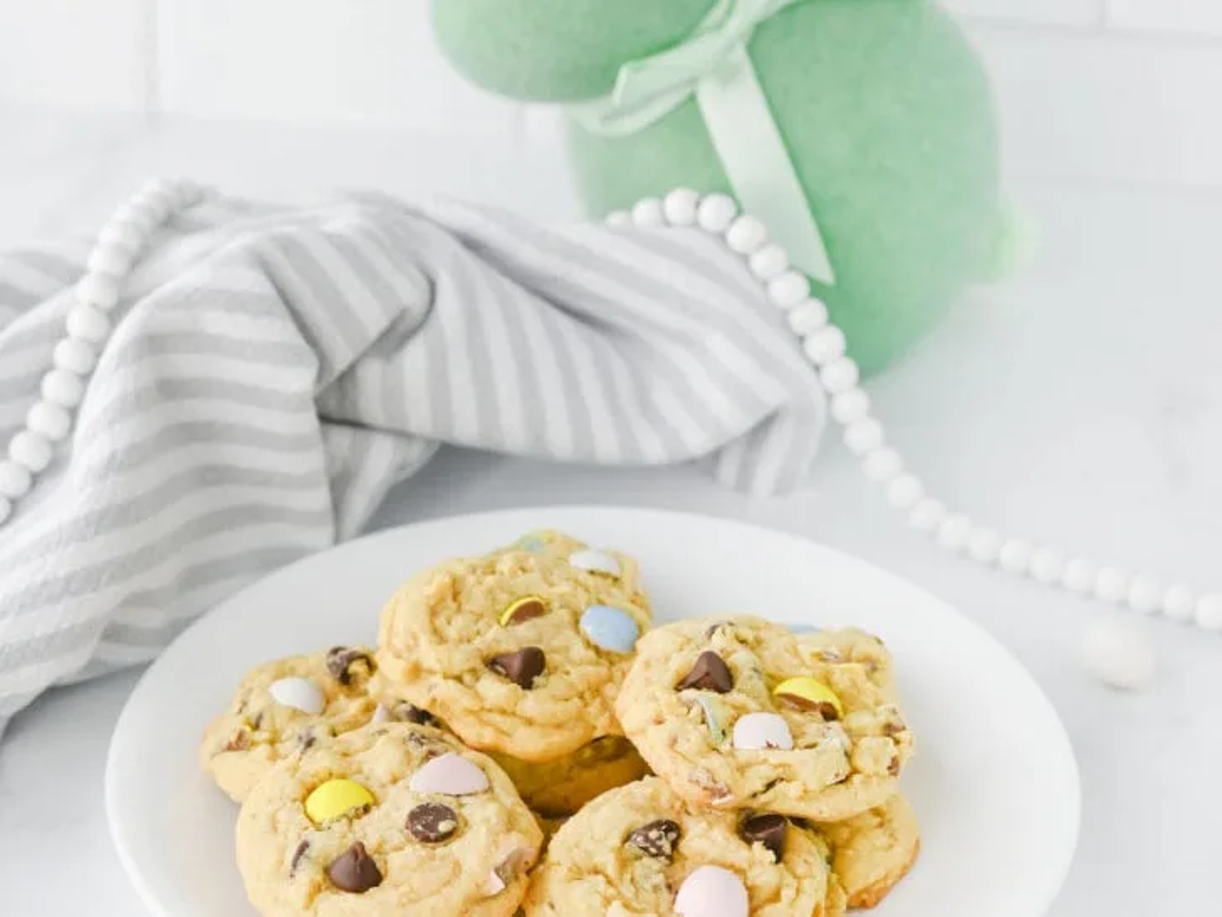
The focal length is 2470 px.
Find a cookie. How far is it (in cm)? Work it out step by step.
Pixel: (767, 716)
Edge pixels: (623, 689), (912, 746)
Apparent span = sqrt((912 - 623)^2 + (746 - 689)^2) = 295 px
True span: about 6.9 cm
Distance = focal length * true span / apparent span = 2470 * 6.9 / 295 = 57.8 cm
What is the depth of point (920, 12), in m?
0.736
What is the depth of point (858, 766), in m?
0.570
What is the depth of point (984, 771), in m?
0.603
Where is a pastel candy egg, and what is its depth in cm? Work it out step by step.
Pixel: (449, 776)
Edge pixels: (412, 776), (487, 776)
Apparent span = 487 - 412 = 75 px
True span: about 1.7 cm
Distance = focal length * true span / apparent span = 2470 * 1.7 / 75 = 56.0 cm
